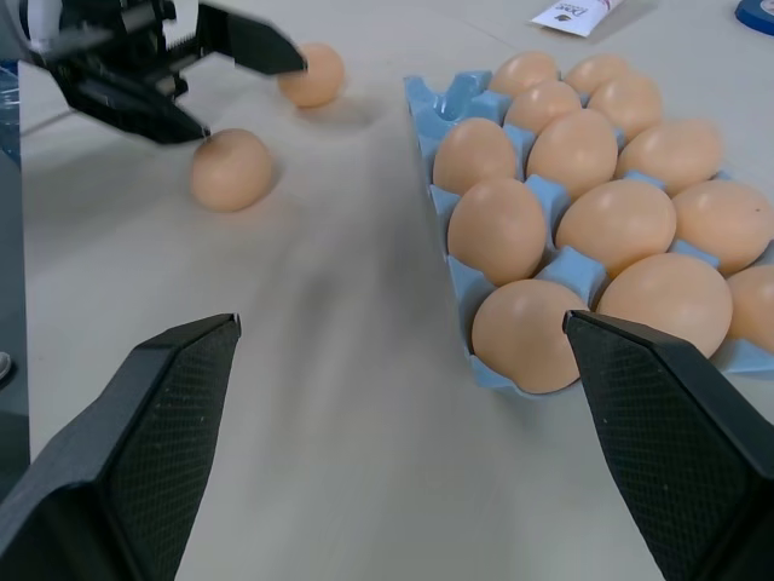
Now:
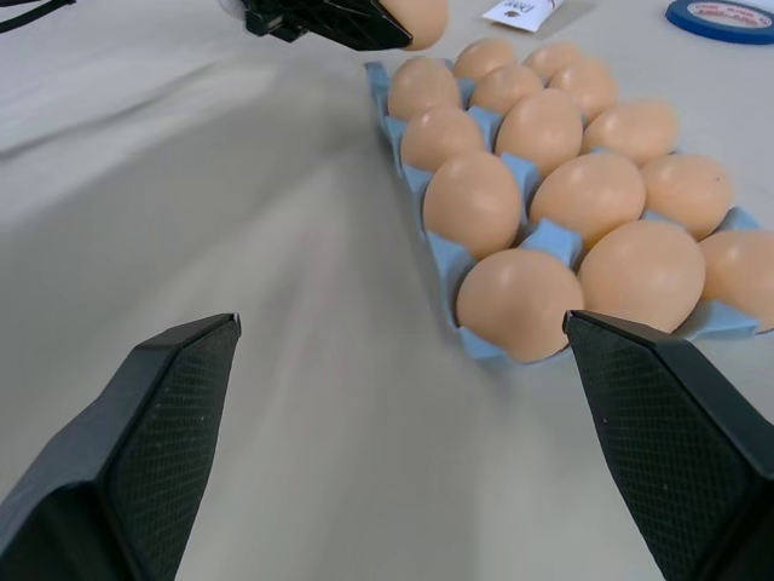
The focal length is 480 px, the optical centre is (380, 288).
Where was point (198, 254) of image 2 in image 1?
[235, 266]
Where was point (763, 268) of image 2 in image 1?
out of view
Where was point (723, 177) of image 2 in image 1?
[765, 207]
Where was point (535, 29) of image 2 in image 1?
[586, 34]
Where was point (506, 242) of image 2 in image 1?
[527, 270]
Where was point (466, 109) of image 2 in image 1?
[501, 126]
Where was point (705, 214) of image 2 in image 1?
[742, 246]
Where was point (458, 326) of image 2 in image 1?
[472, 354]
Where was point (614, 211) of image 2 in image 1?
[641, 241]
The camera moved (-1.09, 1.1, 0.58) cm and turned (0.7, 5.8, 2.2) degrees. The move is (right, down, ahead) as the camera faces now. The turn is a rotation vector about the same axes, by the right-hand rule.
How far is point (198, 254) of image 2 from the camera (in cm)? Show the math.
Match in image 1: (235, 266)
Lens distortion: small
Without the rotation = (235, 266) rotated by (-0.7, -5.8, -2.2) degrees = (180, 278)
Shift in y = 278 - 254 = 24 px
Pixels from centre = 278 - 288 = -10 px
Depth = (focal length * move down - pixels from centre * move ahead) / shift = (480 * 1.1 - (-10) * 0.58) / 24 = (528 - (-5.8)) / 24 = 533.8 / 24 = 22.2 cm
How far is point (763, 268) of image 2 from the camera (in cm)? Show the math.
Match in image 1: out of view, so can't triangulate
Depth ~ 17.0 cm
